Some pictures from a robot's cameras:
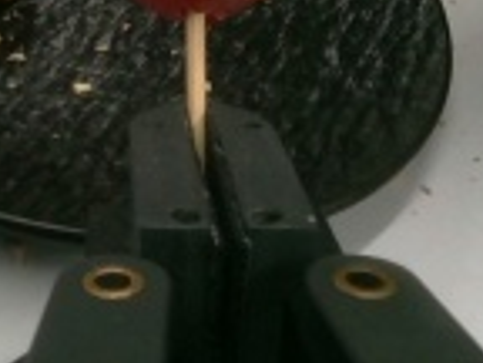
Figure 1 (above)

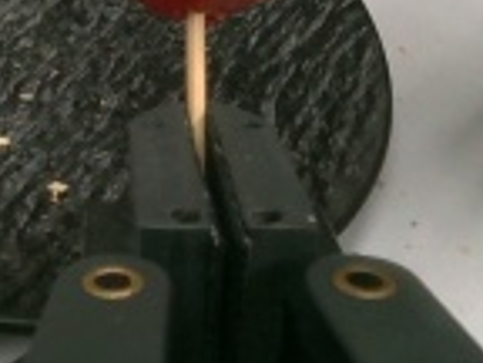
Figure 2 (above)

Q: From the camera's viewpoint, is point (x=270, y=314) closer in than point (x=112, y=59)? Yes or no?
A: yes
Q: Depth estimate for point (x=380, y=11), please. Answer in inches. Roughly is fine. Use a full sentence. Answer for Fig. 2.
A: Point (x=380, y=11) is at a depth of 11 inches.
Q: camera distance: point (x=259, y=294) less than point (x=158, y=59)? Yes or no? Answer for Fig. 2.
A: yes
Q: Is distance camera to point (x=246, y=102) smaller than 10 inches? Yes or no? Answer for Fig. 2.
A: yes
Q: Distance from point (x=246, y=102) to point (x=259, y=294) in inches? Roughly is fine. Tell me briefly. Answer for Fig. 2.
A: Straight-line distance, point (x=259, y=294) to point (x=246, y=102): 5 inches.
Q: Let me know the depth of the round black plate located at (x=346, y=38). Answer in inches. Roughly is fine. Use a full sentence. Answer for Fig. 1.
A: The round black plate located at (x=346, y=38) has a depth from the camera of 9 inches.
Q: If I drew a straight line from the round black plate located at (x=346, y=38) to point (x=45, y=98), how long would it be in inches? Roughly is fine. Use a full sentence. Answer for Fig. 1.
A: Between the round black plate located at (x=346, y=38) and point (x=45, y=98), the distance is 4 inches.
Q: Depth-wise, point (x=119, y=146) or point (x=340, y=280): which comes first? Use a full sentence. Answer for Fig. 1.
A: Out of point (x=119, y=146) and point (x=340, y=280), closest to the camera is point (x=340, y=280).
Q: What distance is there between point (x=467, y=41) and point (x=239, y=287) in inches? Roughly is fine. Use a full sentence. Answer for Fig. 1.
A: The real-world distance between point (x=467, y=41) and point (x=239, y=287) is approximately 8 inches.
